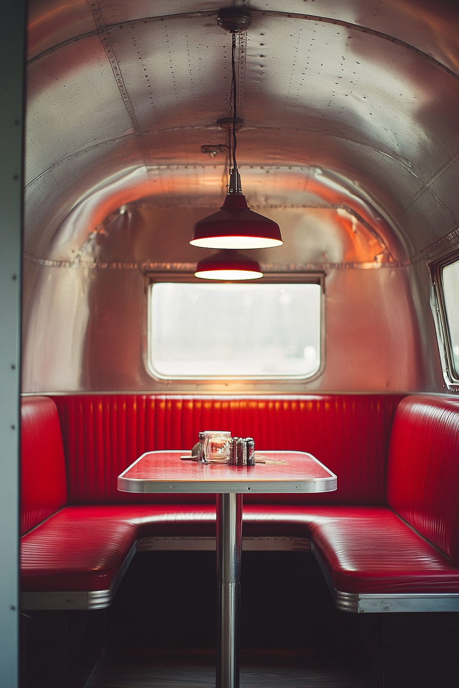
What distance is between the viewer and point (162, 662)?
3922mm

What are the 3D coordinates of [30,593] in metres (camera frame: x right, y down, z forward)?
(-0.90, 1.13, 3.14)

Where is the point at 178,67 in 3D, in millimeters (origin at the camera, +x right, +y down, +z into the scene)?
(-256, -1372, 3434)

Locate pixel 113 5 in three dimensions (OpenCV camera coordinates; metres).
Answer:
(-0.47, -1.37, 2.80)

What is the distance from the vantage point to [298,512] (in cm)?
446

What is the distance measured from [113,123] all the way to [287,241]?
67.7 inches

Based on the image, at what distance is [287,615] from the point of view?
13.8ft

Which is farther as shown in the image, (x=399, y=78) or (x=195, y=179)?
(x=195, y=179)

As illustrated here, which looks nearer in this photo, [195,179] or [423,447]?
[423,447]

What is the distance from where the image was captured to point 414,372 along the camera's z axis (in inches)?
197

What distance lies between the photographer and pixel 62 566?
3234 mm

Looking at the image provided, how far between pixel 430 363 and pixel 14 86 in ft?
11.1

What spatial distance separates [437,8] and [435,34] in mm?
165

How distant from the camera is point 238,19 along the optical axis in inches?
119

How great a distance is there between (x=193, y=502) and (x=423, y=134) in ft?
9.07

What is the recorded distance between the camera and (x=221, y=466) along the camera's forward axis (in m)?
3.31

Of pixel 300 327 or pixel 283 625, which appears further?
pixel 300 327

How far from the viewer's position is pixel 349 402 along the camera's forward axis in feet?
16.0

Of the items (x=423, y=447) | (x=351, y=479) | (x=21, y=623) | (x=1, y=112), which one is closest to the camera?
(x=1, y=112)

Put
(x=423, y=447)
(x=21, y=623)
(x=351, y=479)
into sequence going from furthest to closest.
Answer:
1. (x=351, y=479)
2. (x=423, y=447)
3. (x=21, y=623)

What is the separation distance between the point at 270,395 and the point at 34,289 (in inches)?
70.9

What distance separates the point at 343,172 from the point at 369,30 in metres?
1.86

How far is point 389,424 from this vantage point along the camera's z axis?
15.8 ft
